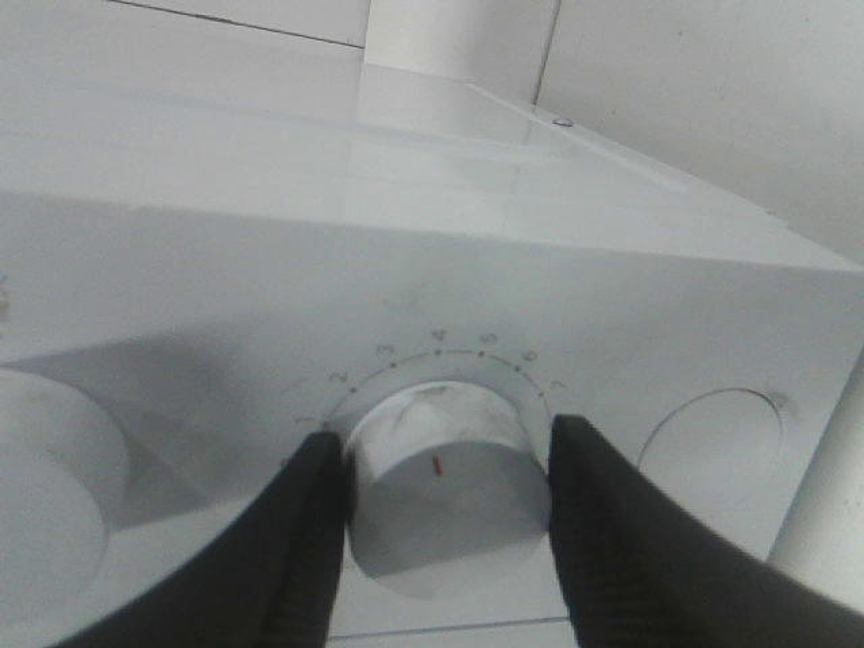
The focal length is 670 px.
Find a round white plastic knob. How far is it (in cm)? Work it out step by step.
Location: (452, 504)
Endpoints: (349, 526), (529, 439)
Apparent size = √((529 − 349)² + (526 − 439)²) = 200 px
True size ≈ 3.3 cm
Distance from the camera = focal length × true size ÷ apparent size = 670 × 3.3 ÷ 200 = 11.1 cm
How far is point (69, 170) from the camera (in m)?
0.11
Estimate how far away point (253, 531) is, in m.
0.09
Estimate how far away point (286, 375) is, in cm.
11.7
